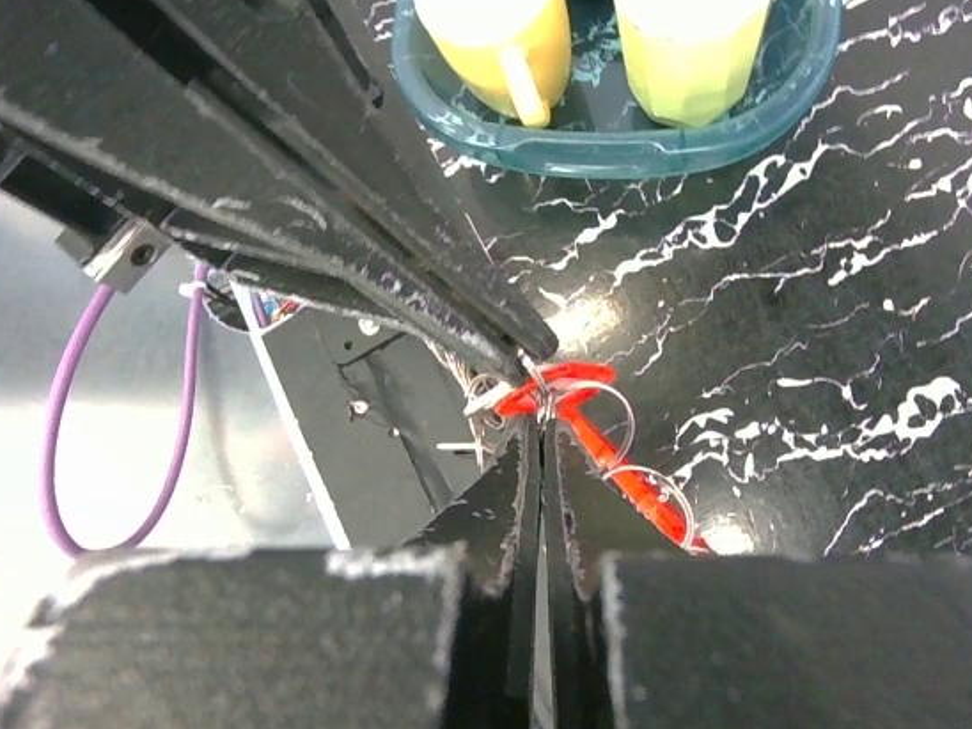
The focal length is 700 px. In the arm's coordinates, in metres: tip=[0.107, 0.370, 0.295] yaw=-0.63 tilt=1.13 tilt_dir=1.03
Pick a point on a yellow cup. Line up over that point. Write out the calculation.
Yellow cup: at (490, 2)
Spot straight below the gripper: (639, 488)
Error right in the picture ~ -0.059 m
Error up in the picture ~ 0.251 m
Picture right, in the arm's axes = (cos(yaw), sin(yaw)) = (cos(-0.63), sin(-0.63)) = (0.808, -0.589)
Picture up, in the arm's axes = (-sin(yaw), cos(yaw)) = (0.589, 0.808)
Move = error right * picture right + error up * picture up = -0.059 * (0.808, -0.589) + 0.251 * (0.589, 0.808) = (0.100, 0.238) m
Target = tip + move = (0.107, 0.370) + (0.100, 0.238) = (0.207, 0.608) m
Distance to move = sqrt(0.100**2 + 0.238**2) = 0.258 m
Lined up before moving (within 0.02 m)? 0.258 >= 0.02, so no
